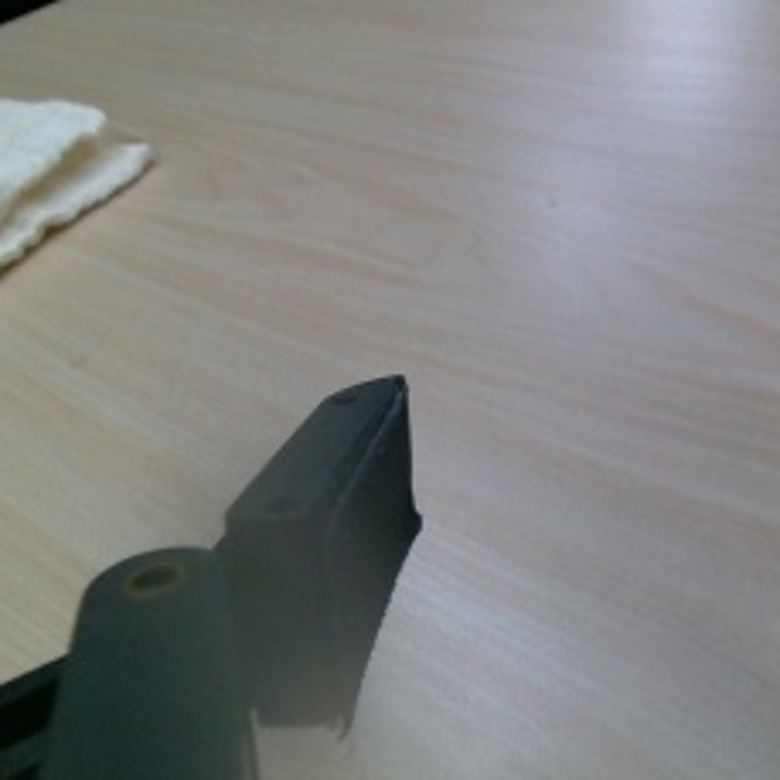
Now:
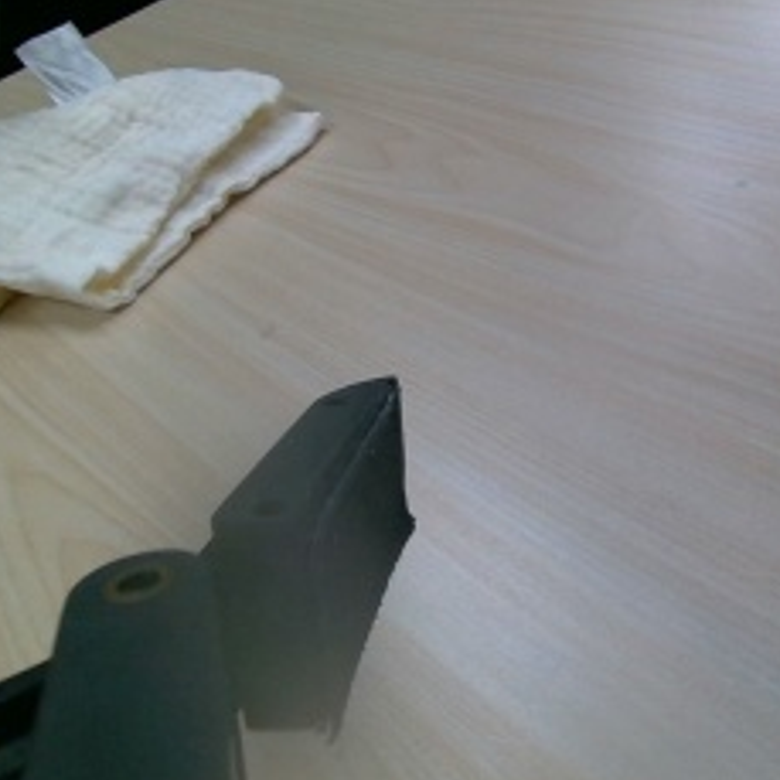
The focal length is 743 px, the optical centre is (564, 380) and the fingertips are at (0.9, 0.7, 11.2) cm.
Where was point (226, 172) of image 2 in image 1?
[42, 204]
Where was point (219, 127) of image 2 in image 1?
[33, 158]
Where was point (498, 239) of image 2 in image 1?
[324, 263]
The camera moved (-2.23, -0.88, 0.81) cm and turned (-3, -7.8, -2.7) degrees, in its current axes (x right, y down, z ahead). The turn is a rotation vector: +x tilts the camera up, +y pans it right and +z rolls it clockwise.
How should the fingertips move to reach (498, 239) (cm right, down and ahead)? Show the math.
Match in image 1: (324, 263)
Lens distortion: small
Without the rotation = (324, 263) rotated by (3, 7.8, 2.7) degrees = (436, 219)
Disparity in x = 436 - 498 = -62 px
Pixels from centre = 436 - 564 = -128 px
Depth = (focal length * move right - pixels from centre * move ahead) / disparity = (743 * (-2.23) - (-128) * 0.81) / (-62) = (-1656.89 - (-103.68)) / (-62) = -1553.21 / (-62) = 25.1 cm
Right of the camera = (x - centre x) * depth / focal length = (498 - 564) * 25.1 / 743 = -2.2 cm
Down from the camera = (y - centre y) * depth / focal length = (239 - 380) * 25.1 / 743 = -4.8 cm
From the fingertips = (right, down, depth) - fingertips = (-2.2, -4.8, 25.1) - (0.9, 0.7, 11.2) = (-3.1, -5.5, 13.9) cm
Would closing now pinch that exact spot? no
